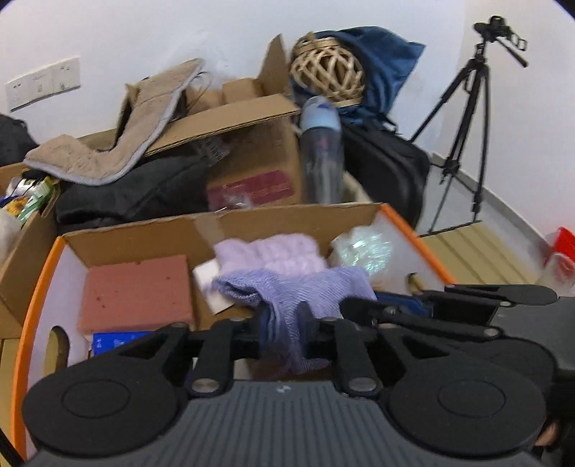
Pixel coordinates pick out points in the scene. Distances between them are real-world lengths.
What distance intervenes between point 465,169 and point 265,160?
2119mm

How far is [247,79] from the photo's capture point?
1.795 feet

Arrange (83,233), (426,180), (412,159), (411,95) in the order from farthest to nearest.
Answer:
(411,95) > (426,180) > (412,159) > (83,233)

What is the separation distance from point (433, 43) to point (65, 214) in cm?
122.4

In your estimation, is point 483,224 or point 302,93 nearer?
point 483,224

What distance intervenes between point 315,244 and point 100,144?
0.609 metres

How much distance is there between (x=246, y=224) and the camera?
24.1cm

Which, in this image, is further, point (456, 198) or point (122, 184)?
point (456, 198)

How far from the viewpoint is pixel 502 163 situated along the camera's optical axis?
4.791 feet

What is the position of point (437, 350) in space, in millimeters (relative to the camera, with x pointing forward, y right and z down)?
(72, 49, 35)

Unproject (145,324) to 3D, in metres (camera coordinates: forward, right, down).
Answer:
(0.176, -0.105, 0.062)

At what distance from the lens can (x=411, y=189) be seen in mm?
323

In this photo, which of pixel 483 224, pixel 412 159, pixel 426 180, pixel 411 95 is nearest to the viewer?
pixel 483 224

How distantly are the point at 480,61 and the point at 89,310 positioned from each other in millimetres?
1030

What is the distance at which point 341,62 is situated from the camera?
542mm

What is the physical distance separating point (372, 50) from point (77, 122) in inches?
31.98

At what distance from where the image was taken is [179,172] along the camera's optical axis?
246mm

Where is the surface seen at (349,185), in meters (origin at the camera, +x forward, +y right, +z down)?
(0.402, 0.099, -0.087)

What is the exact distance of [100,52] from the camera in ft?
1.401

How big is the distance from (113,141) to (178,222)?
1.643 ft

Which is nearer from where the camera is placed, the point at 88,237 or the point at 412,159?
the point at 88,237

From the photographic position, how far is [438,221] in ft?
4.378

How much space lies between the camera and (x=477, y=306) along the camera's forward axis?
0.409 ft
